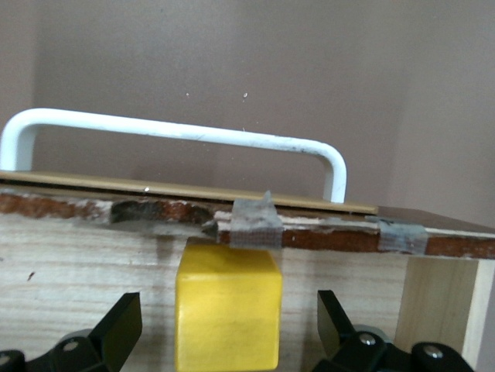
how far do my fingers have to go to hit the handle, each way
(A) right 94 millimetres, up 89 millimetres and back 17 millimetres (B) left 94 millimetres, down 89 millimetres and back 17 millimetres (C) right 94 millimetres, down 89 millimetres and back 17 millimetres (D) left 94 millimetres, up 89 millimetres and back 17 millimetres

D

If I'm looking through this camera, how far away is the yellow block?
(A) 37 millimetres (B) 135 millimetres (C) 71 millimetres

B

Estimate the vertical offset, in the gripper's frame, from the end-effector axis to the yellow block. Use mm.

up 17 millimetres

